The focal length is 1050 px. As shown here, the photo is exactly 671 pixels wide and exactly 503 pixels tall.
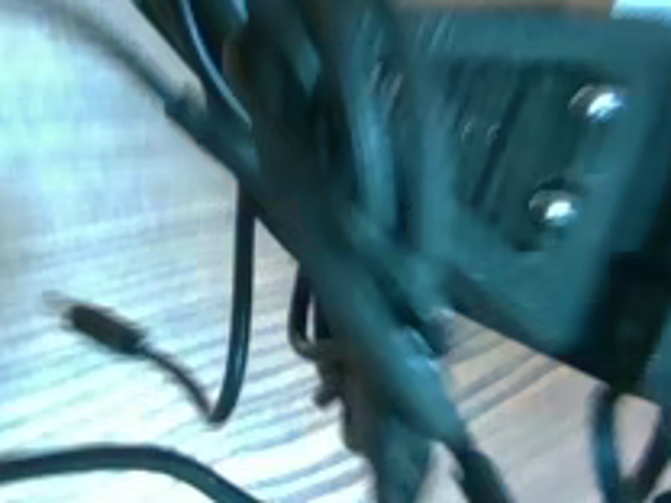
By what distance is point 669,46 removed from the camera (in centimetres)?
20.2

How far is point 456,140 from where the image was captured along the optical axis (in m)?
0.200

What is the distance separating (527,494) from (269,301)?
281 millimetres

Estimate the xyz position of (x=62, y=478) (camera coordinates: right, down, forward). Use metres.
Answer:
(-0.091, 0.075, 0.343)

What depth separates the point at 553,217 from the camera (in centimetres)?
20.2

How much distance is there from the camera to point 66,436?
34.2 cm

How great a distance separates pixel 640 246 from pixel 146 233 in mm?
196

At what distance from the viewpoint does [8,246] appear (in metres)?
0.311

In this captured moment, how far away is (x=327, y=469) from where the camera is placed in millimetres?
469

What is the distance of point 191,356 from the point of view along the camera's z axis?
387 millimetres

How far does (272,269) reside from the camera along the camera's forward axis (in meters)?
0.420

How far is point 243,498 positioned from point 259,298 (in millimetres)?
80

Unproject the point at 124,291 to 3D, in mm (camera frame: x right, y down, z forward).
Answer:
(-73, 14, 354)

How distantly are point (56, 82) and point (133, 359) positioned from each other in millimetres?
103

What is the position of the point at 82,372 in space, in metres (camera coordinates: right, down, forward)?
(-0.085, 0.040, 0.343)

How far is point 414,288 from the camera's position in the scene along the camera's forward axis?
0.628 feet
